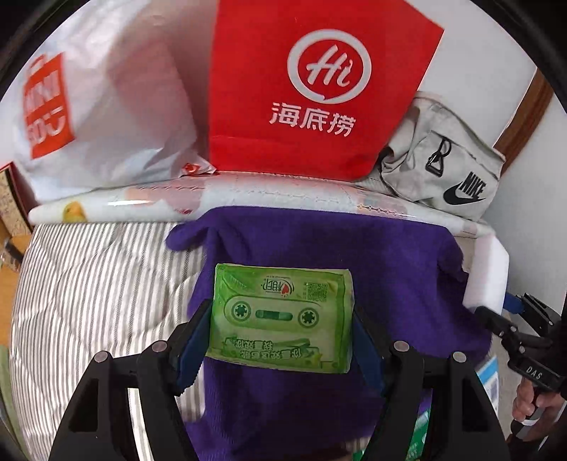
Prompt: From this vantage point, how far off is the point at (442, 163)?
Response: 24.5 cm

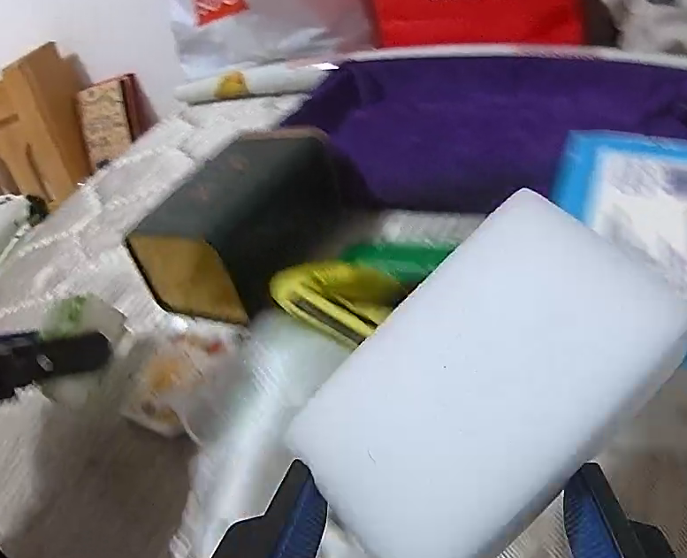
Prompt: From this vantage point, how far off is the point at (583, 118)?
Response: 38.5 cm

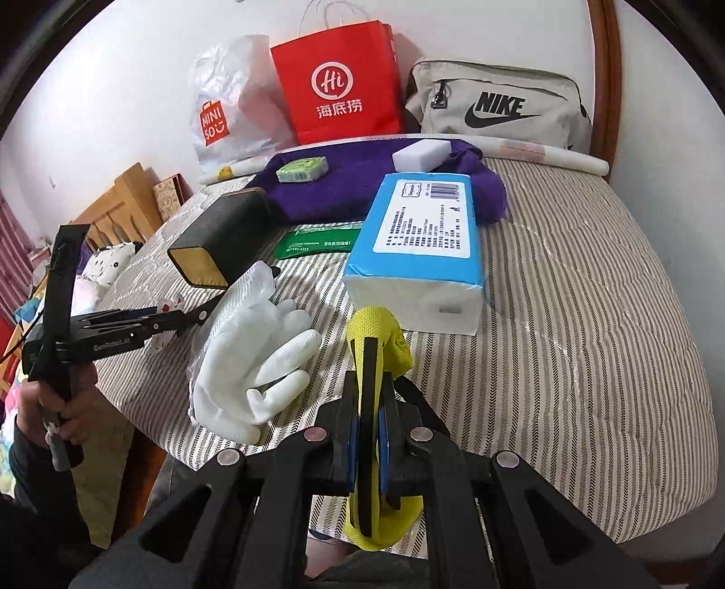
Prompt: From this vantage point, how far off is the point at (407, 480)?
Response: 6.3 cm

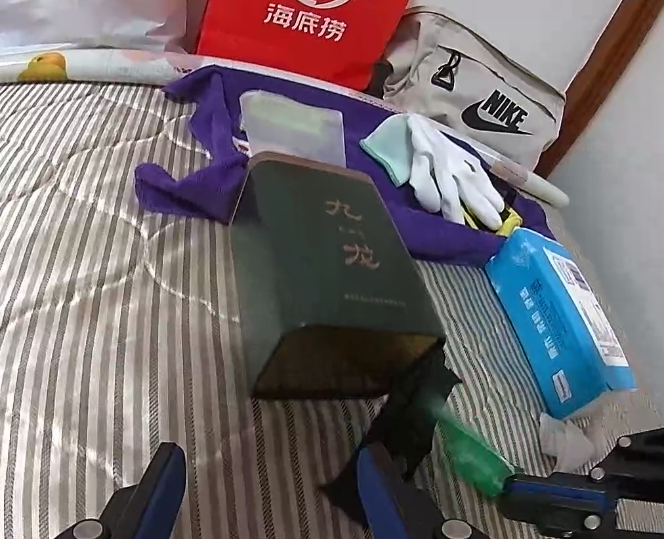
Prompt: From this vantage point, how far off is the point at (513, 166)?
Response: 57.1 cm

